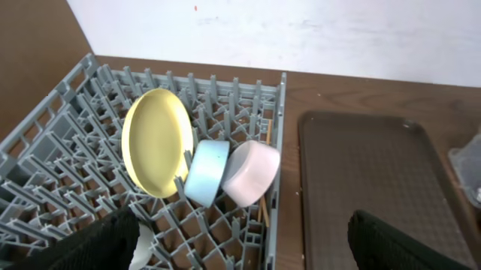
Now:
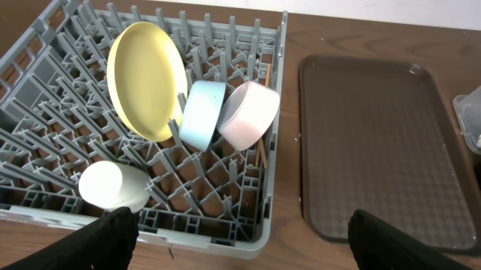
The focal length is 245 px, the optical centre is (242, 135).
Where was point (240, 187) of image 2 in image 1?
[243, 244]
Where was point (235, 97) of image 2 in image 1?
[238, 155]
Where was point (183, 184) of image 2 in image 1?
[185, 240]
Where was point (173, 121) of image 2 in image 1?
[179, 178]
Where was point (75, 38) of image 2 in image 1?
[92, 96]
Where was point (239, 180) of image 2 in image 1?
[241, 236]
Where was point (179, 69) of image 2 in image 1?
[186, 128]
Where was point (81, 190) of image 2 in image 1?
hidden
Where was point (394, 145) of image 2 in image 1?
[394, 199]
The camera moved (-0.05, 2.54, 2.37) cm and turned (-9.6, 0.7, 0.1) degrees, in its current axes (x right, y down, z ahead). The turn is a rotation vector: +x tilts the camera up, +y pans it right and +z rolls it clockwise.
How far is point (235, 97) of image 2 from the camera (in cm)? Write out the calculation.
Same point in image 1: (238, 155)
Lens distortion: small
Without the rotation = (238, 155) rotated by (9.6, -0.7, -0.1) degrees = (235, 114)
Shift in y = 114 - 97 = 17 px
Pixels from centre = 114 - 135 = -21 px
Depth = (focal length * move down - pixels from centre * move ahead) / shift = (245 * 2.54 - (-21) * 2.37) / 17 = (622.3 - (-49.77)) / 17 = 672.07 / 17 = 39.5 cm
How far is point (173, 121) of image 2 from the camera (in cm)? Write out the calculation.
Same point in image 1: (179, 178)
Lens distortion: small
Without the rotation = (179, 178) rotated by (9.6, -0.7, -0.1) degrees = (177, 137)
Shift in y = 137 - 121 = 16 px
Pixels from centre = 137 - 135 = 2 px
Depth = (focal length * move down - pixels from centre * move ahead) / shift = (245 * 2.54 - 2 * 2.37) / 16 = (622.3 - 4.74) / 16 = 617.56 / 16 = 38.6 cm
